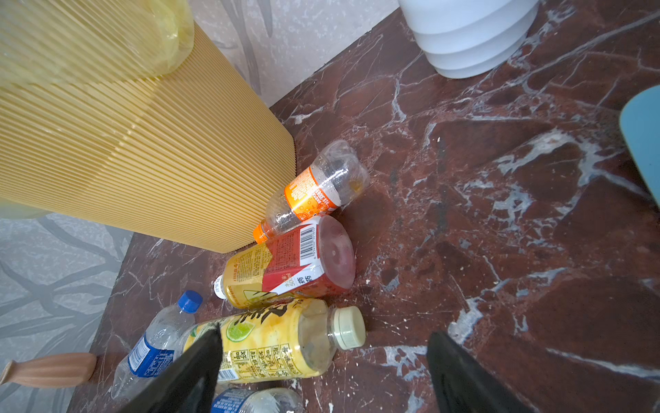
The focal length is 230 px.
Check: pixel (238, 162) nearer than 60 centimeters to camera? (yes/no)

yes

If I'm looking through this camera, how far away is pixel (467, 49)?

22.1 centimeters

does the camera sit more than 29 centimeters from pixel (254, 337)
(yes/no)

no

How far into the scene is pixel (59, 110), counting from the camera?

16.3 centimeters

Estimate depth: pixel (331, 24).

41.9 centimeters

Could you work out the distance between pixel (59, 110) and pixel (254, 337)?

22.0 centimeters

